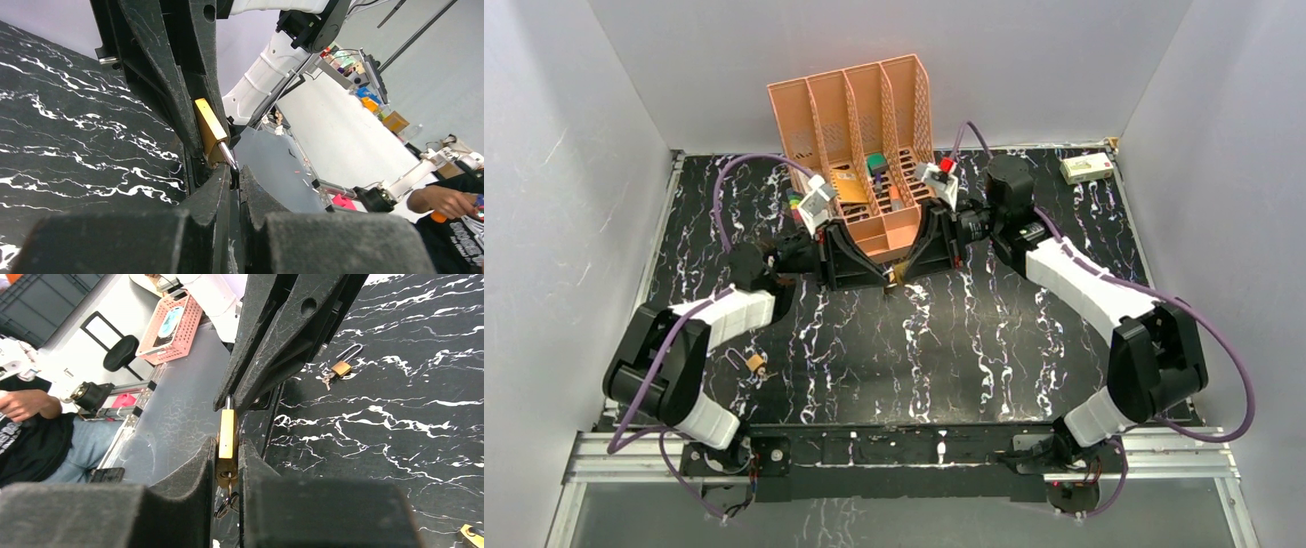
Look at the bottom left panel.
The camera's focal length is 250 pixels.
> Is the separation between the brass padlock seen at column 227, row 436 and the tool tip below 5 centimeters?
Yes.
